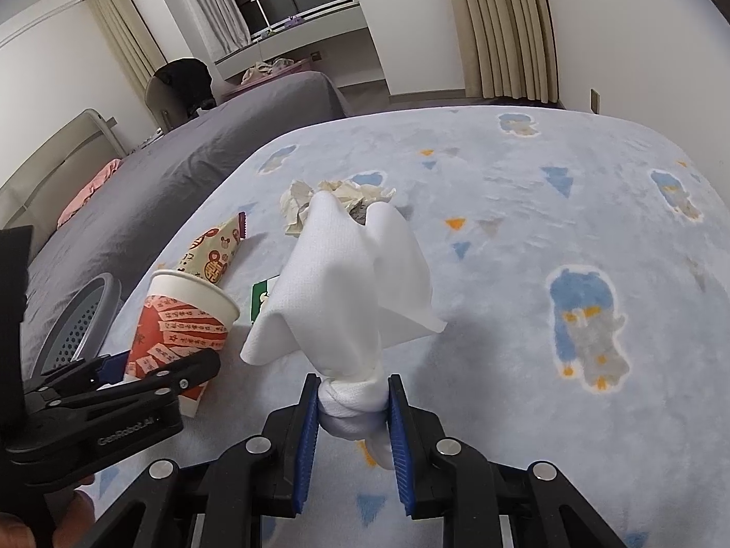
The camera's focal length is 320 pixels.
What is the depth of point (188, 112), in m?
1.66
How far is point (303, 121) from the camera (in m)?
0.91
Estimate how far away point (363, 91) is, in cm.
209.8
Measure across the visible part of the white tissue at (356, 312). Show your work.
Physical size ≈ 7.1 cm
Endpoints: (318, 396), (401, 217)
Size in pixels = √((401 − 318)² + (396 − 217)²) = 197 px
